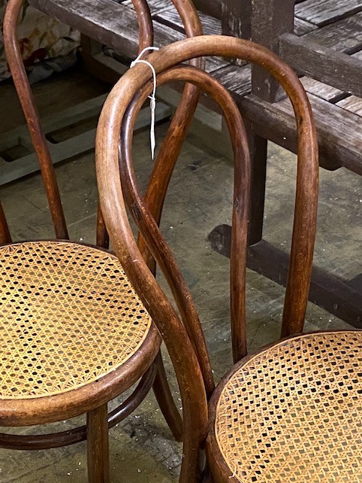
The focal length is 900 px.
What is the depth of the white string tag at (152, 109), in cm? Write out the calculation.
Edge pixels: (155, 46), (151, 157)
Physical size ~ 14.7 cm
Size in pixels = sqrt((155 - 151)**2 + (157 - 46)**2) = 111 px
Distance = focal length * physical size / size in pixels = 900 * 14.7 / 111 = 119.2 cm
